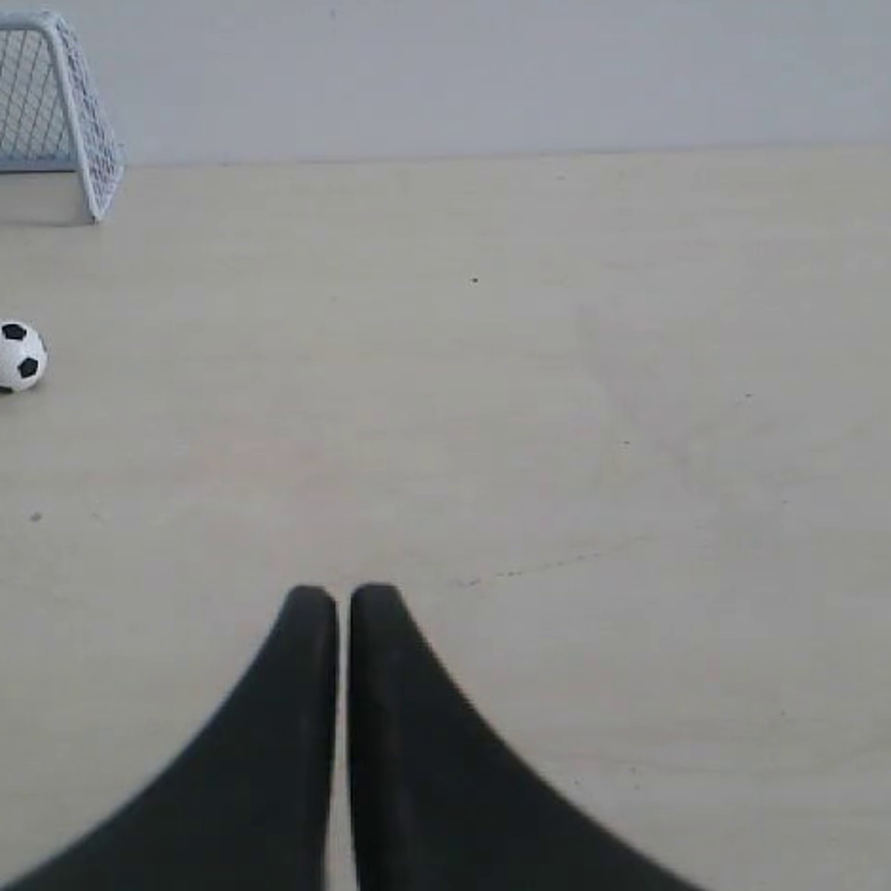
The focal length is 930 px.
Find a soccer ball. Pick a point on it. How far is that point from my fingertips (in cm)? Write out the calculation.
Where the fingertips would meet: at (349, 649), depth ≈ 12.0 cm
Soccer ball: at (8, 355), depth ≈ 42.9 cm
Forward = object depth - fingertip depth = 42.9 - 12.0 = 30.9 cm
Right of the fingertips ≈ -15.7 cm
Down from the fingertips ≈ -5.3 cm
Total distance = sqrt(forward^2 + right^2 + down^2) = sqrt(30.9^2 + (-15.7)^2 + (-5.3)^2) = 35.1 cm
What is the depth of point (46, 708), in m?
0.311
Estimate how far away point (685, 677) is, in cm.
31.1
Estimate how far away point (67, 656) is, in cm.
32.7
